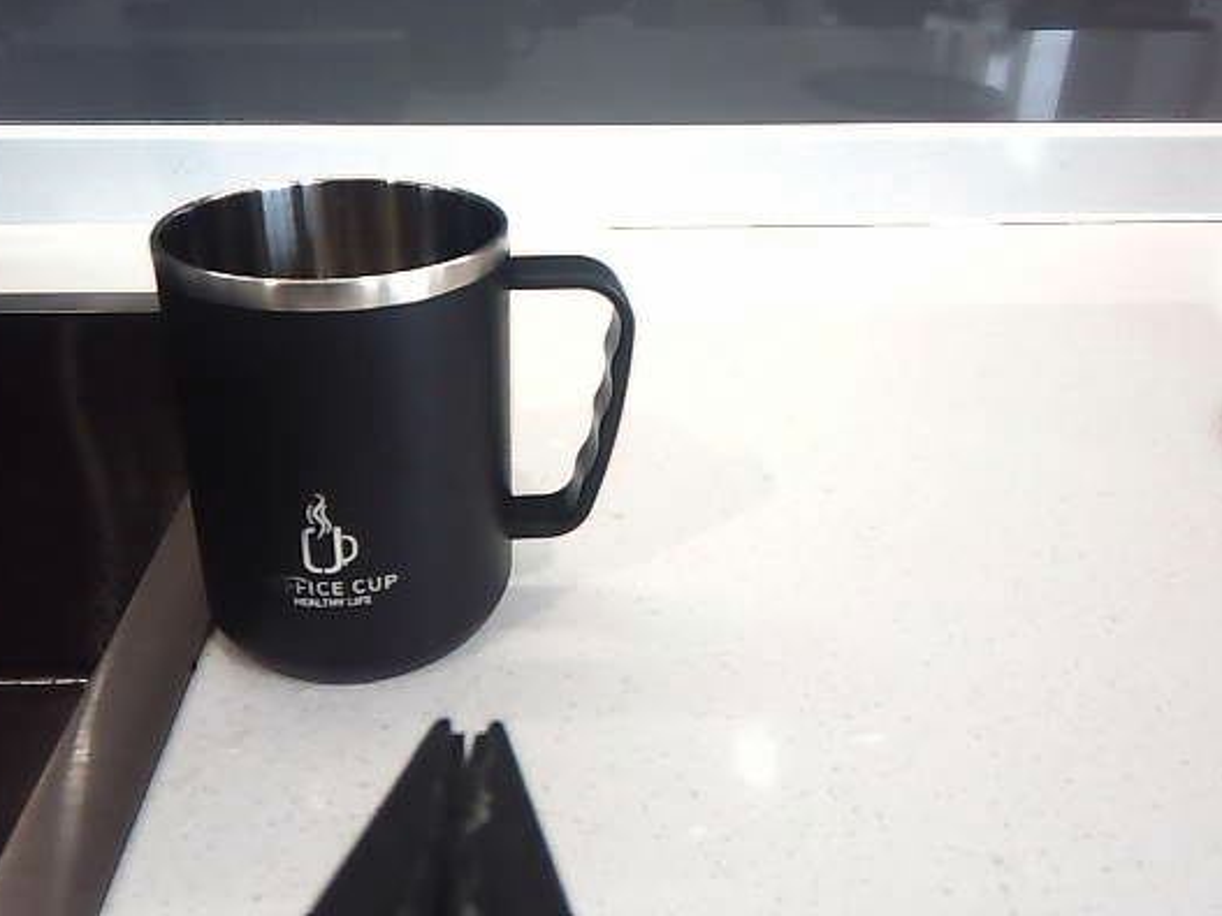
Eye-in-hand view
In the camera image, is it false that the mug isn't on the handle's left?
Yes.
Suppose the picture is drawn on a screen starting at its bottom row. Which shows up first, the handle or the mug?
The handle.
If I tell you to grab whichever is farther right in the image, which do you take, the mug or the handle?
The handle.
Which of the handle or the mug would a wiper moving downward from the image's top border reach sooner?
The mug.
